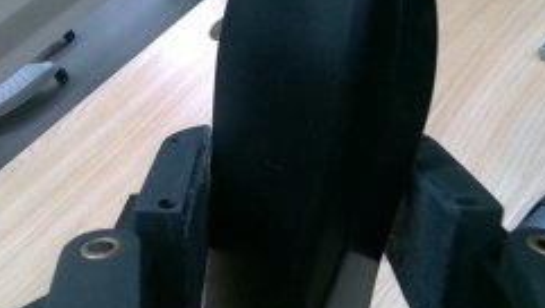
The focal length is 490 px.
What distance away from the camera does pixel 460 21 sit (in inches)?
15.50

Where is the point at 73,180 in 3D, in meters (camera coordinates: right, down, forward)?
(-0.184, 0.024, 0.444)

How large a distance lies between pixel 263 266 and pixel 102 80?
1847mm

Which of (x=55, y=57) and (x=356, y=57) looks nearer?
(x=356, y=57)

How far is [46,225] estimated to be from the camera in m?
0.416

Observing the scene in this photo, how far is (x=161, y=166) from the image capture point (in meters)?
0.087

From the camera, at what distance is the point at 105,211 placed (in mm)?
401

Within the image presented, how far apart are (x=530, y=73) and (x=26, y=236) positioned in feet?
1.359

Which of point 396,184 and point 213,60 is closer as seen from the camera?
point 396,184

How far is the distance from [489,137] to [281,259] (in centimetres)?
26.9

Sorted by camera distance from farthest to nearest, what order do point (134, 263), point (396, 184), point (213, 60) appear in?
1. point (213, 60)
2. point (396, 184)
3. point (134, 263)

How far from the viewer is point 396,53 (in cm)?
7.4

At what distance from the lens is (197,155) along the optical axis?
0.303 ft

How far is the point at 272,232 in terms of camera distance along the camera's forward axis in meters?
0.085

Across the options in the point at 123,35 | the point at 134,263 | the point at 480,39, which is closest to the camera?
the point at 134,263

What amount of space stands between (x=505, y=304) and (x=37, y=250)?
0.406m

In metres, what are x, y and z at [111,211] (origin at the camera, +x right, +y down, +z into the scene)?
(-0.132, 0.047, 0.398)

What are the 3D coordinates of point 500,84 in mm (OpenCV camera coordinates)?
(153, -47, 338)

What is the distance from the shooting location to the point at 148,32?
6.303 ft

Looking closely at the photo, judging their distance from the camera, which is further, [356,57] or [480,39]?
[480,39]

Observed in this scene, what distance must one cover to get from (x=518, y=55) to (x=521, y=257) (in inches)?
12.74

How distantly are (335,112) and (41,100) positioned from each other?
2.013m

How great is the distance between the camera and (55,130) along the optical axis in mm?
512
